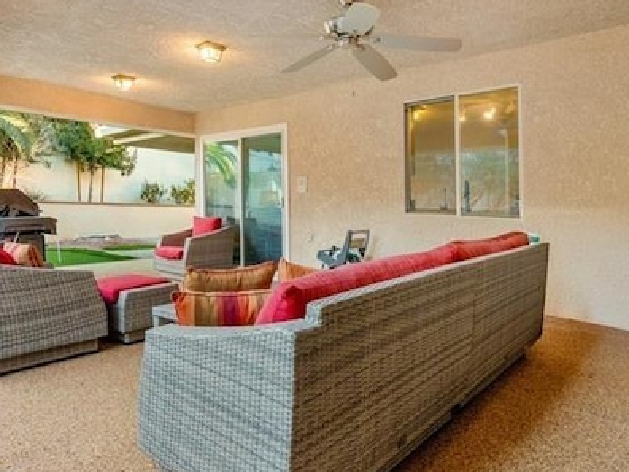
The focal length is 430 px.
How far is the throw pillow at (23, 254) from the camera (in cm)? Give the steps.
Endpoints: (3, 243), (44, 265)
Actual span ≈ 32.4 cm
Span in pixels = sqrt((44 - 3)^2 + (265 - 243)^2) = 47 px
Depth = focal length * actual span / span in pixels = 430 * 32.4 / 47 = 296.4 cm
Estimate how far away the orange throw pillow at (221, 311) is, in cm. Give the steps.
Endpoints: (172, 304), (264, 303)
Actual span ≈ 36.6 cm
Span in pixels = sqrt((264 - 172)^2 + (304 - 303)^2) = 92 px
Depth = focal length * actual span / span in pixels = 430 * 36.6 / 92 = 171.1 cm
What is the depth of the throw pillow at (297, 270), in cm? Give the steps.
Endpoints: (276, 280), (318, 267)
Actual span ≈ 19.3 cm
Span in pixels = sqrt((318 - 276)^2 + (280 - 267)^2) = 44 px
Depth = focal length * actual span / span in pixels = 430 * 19.3 / 44 = 188.6 cm
